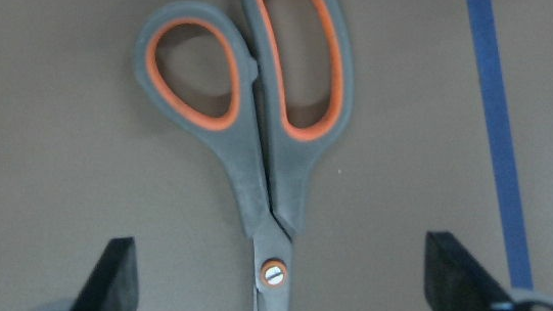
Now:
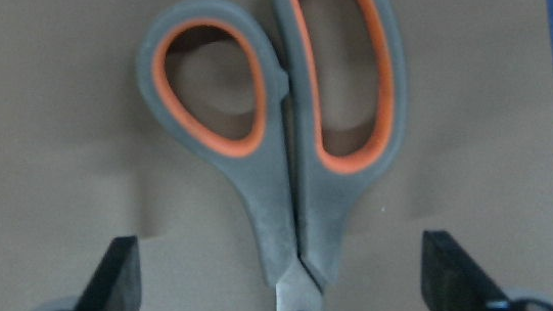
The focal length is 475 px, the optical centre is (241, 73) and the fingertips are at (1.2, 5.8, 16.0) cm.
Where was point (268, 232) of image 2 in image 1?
[245, 191]
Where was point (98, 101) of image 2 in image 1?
[100, 88]
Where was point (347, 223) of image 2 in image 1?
[309, 182]
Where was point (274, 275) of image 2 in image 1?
[251, 227]
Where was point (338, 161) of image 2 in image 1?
[300, 131]
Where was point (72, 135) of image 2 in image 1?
[78, 118]
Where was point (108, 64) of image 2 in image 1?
[108, 58]
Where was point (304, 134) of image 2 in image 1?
[271, 110]
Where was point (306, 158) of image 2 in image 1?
[273, 129]
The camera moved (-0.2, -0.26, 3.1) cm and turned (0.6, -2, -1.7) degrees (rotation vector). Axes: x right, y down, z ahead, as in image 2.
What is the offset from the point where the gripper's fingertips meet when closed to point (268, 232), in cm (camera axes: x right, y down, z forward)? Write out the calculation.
Match in image 1: (245, 191)
Lens distortion: small
Without the rotation = (245, 191) rotated by (-0.6, 2, 1.7) degrees = (258, 197)
Parallax in y = 197 − 232 = -35 px
Pixels from centre = 197 − 73 = 124 px
Depth = (focal length × move down − pixels from centre × move ahead) ÷ parallax = (475 × (-0.26) − 124 × 3.1) ÷ (-35) = (-123.5 − 384.4) ÷ (-35) = -507.9 ÷ (-35) = 14.5 cm
Right of the camera = (x − centre x) × depth ÷ focal length = (268 − 241) × 14.5 ÷ 475 = 0.8 cm
Down from the camera = (y − centre y) × depth ÷ focal length = (232 − 73) × 14.5 ÷ 475 = 4.9 cm
From the fingertips = (right, down, depth) − fingertips = (0.8, 4.9, 14.5) − (1.2, 5.8, 16.0) = (-0.4, -0.9, -1.5) cm
Between the fingers? maybe
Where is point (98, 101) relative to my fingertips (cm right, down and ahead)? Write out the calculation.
Match in image 1: (100, 88)
Lens distortion: small
Without the rotation = (100, 88) rotated by (-0.6, 2, 1.7) degrees = (117, 89)
Parallax in x = 117 − 98 = 19 px
Pixels from centre = 117 − 241 = -124 px
Depth = (focal length × move right − pixels from centre × move ahead) ÷ parallax = (475 × (-0.2) − (-124) × 3.1) ÷ 19 = (-95 − (-384.4)) ÷ 19 = 289.4 ÷ 19 = 15.2 cm
Right of the camera = (x − centre x) × depth ÷ focal length = (98 − 241) × 15.2 ÷ 475 = -4.6 cm
Down from the camera = (y − centre y) × depth ÷ focal length = (101 − 73) × 15.2 ÷ 475 = 0.9 cm
From the fingertips = (right, down, depth) − fingertips = (-4.6, 0.9, 15.2) − (1.2, 5.8, 16.0) = (-5.8, -4.9, -0.8) cm
Between the fingers? no
